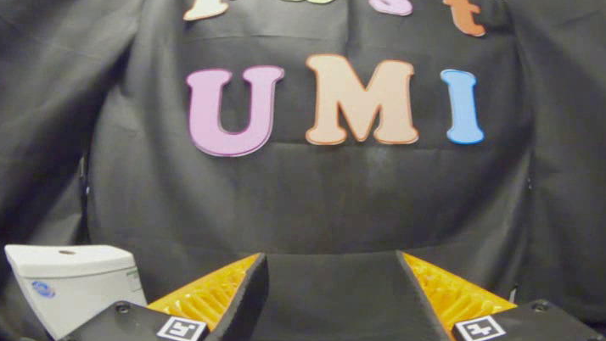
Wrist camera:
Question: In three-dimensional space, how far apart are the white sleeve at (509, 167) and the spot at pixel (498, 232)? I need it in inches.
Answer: I don't see a white sleeve.

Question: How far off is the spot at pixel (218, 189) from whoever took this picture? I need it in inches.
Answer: 30.2 in

